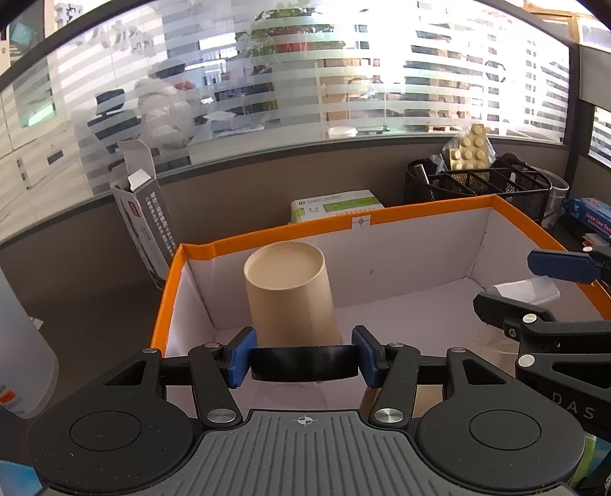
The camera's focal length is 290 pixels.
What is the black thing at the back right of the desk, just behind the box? A mesh basket
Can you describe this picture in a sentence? A black gripper with blue pads is in front of an open white box with orange edges that holds an upside-down beige cup, on a desk by a curved partition with striped glass.
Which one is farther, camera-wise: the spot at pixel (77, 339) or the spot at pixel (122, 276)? My answer is the spot at pixel (122, 276).
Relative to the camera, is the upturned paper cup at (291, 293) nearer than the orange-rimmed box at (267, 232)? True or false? True
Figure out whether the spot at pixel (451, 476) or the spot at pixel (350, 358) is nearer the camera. The spot at pixel (451, 476) is nearer the lens.
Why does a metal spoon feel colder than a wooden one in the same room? Metal conducts heat away from your hand faster than wood does.
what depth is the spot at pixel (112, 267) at The camera is 30.7 centimetres from the spot at pixel (112, 267).
